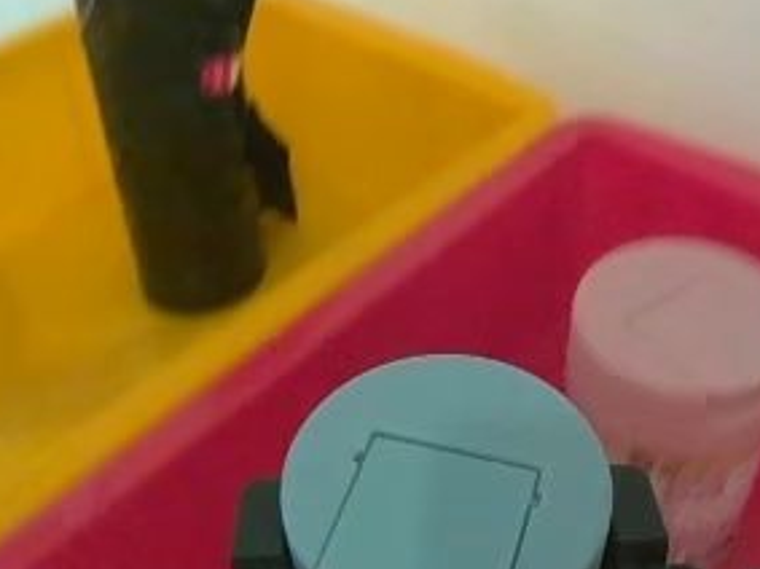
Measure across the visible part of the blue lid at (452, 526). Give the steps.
True size ≈ 4.5 cm
Edge pixels: (286, 526), (608, 526)
Size in the image = 608 − 286 = 322 px
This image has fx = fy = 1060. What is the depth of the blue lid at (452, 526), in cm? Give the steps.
Distance = focal length × true size / size in the image = 1060 × 4.5 / 322 = 14.8 cm
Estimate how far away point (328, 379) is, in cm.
25.5
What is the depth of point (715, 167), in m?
0.296
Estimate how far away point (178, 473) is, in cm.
22.6
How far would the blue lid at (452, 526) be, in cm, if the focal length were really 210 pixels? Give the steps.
Distance = focal length × true size / size in the image = 210 × 4.5 / 322 = 2.9 cm
